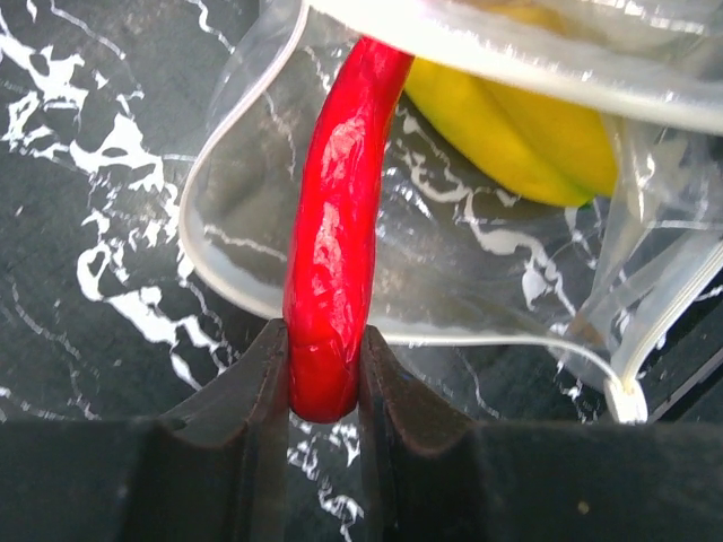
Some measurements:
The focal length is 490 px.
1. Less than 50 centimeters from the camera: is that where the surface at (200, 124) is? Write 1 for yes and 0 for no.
1
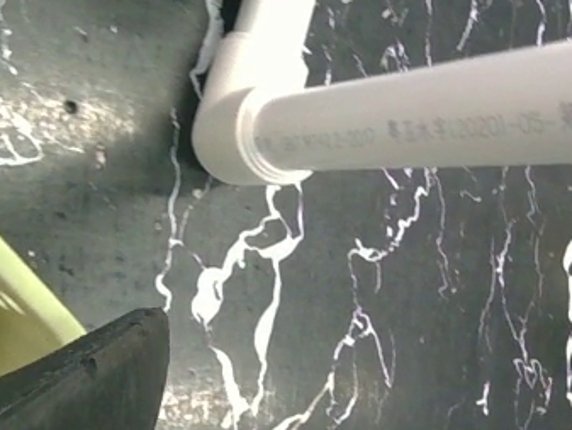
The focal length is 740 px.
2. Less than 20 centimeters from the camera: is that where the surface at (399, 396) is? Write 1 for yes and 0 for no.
0
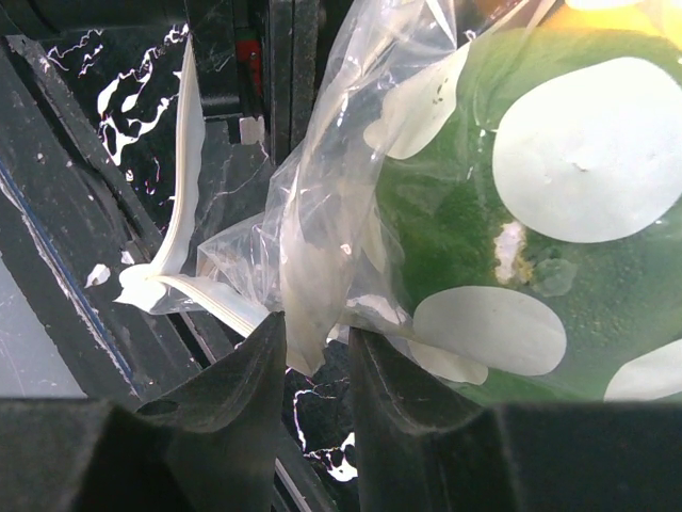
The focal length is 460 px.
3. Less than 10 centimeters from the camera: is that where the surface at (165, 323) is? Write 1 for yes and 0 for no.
0
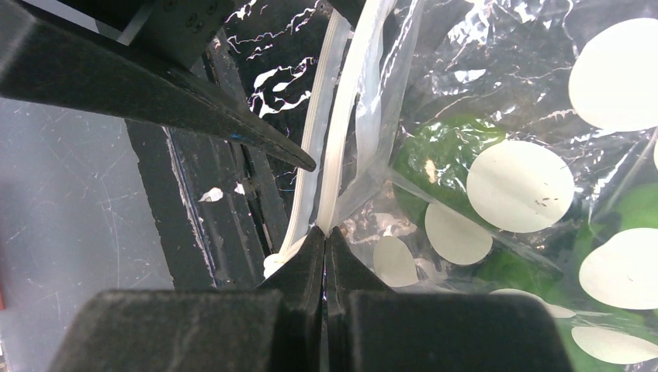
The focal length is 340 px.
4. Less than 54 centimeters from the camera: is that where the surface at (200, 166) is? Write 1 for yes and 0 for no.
1
